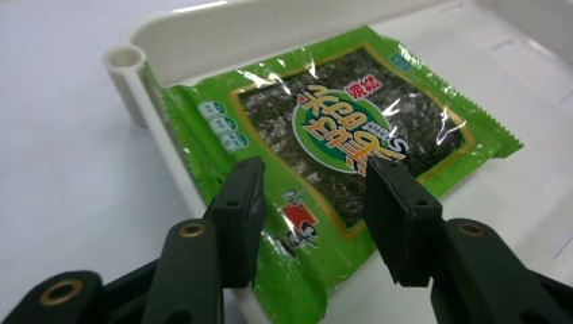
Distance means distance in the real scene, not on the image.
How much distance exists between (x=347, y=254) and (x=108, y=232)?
97 millimetres

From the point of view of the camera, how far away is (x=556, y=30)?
0.785ft

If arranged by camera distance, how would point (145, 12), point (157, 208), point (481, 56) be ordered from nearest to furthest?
point (157, 208) < point (145, 12) < point (481, 56)

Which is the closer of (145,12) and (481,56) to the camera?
(145,12)

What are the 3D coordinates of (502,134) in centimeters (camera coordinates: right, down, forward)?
(12.2, -1.6, 16.5)

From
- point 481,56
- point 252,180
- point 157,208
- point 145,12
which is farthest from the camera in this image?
point 481,56

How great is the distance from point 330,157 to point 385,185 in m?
0.044

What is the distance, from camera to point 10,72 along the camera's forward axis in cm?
15.2

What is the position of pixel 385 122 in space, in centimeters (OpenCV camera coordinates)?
(5.0, -2.0, 14.9)

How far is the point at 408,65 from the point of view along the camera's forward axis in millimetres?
178

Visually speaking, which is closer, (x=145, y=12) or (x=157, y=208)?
(x=157, y=208)

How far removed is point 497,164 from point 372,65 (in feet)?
0.315

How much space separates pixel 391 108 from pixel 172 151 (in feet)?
0.373

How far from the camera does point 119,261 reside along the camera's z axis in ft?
0.381

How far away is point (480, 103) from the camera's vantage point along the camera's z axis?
0.200 meters

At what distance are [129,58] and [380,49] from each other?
0.460 feet

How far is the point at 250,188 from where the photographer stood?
0.261 feet

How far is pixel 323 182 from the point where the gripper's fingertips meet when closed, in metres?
0.005

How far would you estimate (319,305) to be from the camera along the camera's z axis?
0.284 feet

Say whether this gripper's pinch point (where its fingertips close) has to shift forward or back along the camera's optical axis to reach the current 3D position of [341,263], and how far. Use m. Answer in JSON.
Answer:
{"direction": "back", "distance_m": 0.019}

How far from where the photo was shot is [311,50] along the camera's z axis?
17.0 cm

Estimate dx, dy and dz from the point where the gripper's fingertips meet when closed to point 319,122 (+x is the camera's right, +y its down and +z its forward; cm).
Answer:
(0.6, -2.6, 2.4)

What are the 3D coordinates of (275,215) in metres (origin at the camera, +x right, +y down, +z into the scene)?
(-0.004, 0.018, 0.098)

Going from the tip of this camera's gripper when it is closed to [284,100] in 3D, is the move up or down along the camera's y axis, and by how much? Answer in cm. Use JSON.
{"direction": "up", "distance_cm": 3.7}

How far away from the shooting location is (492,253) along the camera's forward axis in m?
0.059

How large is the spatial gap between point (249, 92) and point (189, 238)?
0.295ft
